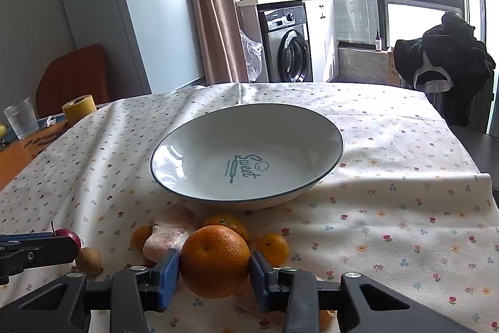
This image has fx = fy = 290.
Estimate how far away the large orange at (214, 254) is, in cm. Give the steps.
Actual span ≈ 3.5 cm
Edge pixels: (214, 225), (214, 298)
Span in the image = 298 − 225 = 73 px
Depth = focal length × actual span / span in the image = 290 × 3.5 / 73 = 13.9 cm
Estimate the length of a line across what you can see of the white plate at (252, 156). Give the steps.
Actual span ≈ 19.8 cm
Edge pixels: (151, 167), (342, 147)
Span in the image = √((342 − 151)² + (167 − 147)²) = 192 px
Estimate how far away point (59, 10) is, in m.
1.146
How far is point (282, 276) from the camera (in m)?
0.100
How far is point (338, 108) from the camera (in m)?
0.427
